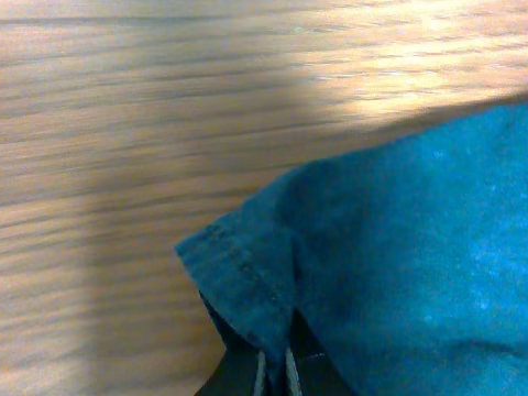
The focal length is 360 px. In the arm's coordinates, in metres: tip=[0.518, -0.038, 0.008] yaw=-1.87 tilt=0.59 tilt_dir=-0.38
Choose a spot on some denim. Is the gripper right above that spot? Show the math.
Denim: at (435, 241)
Where the gripper would land: (270, 315)
Error right in the image: about 0.050 m
Error up in the image: about 0.023 m
Image right, in the arm's axes = (cos(yaw), sin(yaw)) = (cos(-1.87), sin(-1.87)) = (-0.295, -0.956)
Image up, in the arm's axes = (-sin(yaw), cos(yaw)) = (0.956, -0.295)
Move = error right * image right + error up * image up = 0.050 * (-0.295, -0.956) + 0.023 * (0.956, -0.295) = (0.007, -0.055) m
New position = tip + move = (0.518, -0.038) + (0.007, -0.055) = (0.525, -0.093) m
Length of the move = sqrt(0.007^2 + (-0.055)^2) = 0.055 m
Lined up (within 0.02 m)? 0.055 >= 0.02, so no
